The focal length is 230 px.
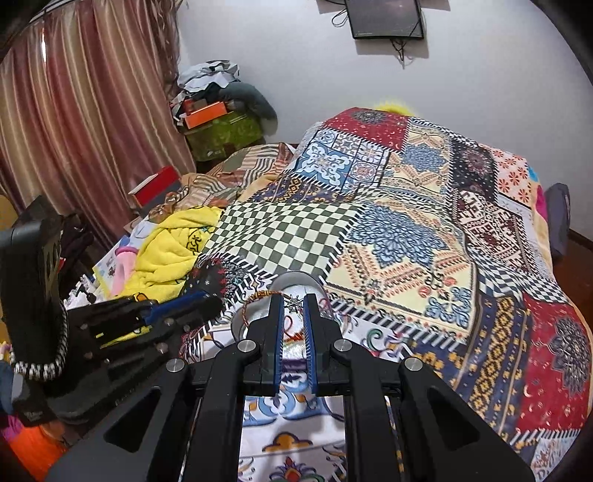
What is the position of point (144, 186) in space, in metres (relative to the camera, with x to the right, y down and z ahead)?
(-0.747, -0.303, 0.985)

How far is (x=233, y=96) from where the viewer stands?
4.189 feet

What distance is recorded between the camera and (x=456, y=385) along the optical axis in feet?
0.46

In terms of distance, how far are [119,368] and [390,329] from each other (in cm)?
21.8

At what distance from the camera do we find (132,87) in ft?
3.67

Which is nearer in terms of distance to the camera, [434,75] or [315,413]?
[315,413]

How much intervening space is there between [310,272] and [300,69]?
148.1cm

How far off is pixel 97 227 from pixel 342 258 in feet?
5.83

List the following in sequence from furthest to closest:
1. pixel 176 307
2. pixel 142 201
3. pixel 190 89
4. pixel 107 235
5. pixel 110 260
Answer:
1. pixel 107 235
2. pixel 190 89
3. pixel 142 201
4. pixel 110 260
5. pixel 176 307

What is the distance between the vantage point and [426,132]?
52.4 centimetres

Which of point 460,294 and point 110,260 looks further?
point 110,260

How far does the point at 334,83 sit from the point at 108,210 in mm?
1763

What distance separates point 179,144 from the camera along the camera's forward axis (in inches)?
60.96

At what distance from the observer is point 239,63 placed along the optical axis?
4.270 ft

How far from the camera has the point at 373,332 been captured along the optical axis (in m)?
0.20

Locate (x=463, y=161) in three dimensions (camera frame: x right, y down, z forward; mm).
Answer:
(451, -219, 436)

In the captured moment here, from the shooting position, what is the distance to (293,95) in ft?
4.40
